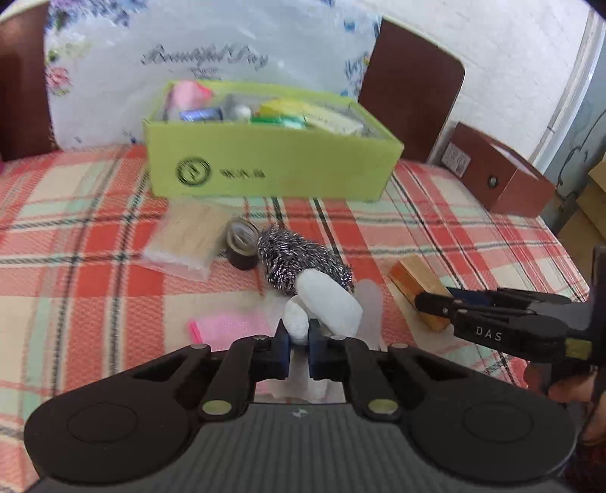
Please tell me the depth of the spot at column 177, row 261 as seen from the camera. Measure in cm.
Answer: 22.1
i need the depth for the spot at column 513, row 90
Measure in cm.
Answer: 44.4
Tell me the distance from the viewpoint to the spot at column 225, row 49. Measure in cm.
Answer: 29.2
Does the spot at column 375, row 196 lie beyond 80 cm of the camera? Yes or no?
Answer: No.
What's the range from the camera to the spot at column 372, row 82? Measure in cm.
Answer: 38.1
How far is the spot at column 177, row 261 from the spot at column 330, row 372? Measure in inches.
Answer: 6.8
